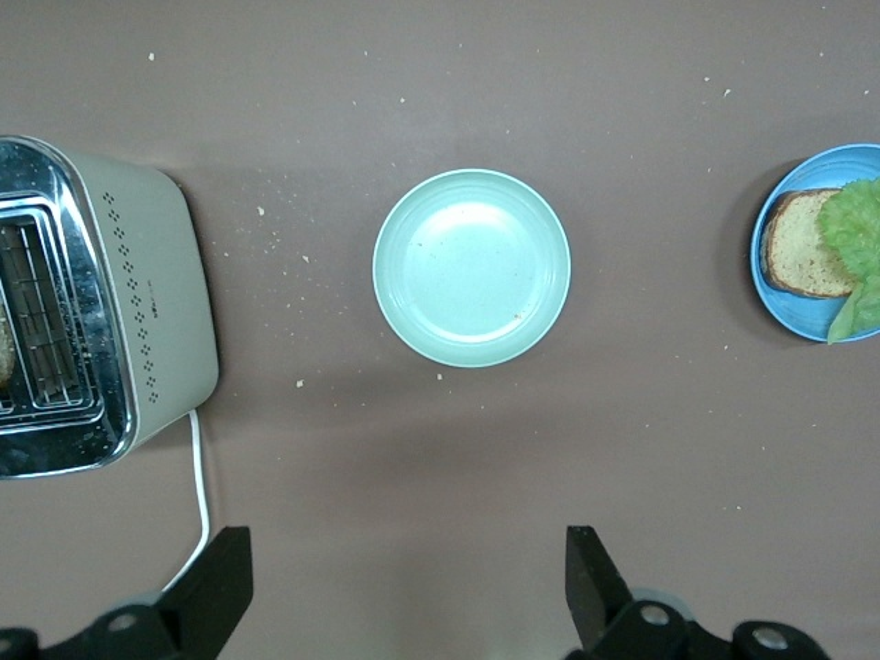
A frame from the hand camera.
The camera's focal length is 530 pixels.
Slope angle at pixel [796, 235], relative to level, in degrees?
5

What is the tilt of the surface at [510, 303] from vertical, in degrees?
87

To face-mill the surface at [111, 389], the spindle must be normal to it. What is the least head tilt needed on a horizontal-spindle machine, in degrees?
77

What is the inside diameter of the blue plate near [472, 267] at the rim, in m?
0.177

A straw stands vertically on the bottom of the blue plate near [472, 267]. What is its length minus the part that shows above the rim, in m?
0.018

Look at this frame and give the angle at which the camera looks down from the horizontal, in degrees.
81

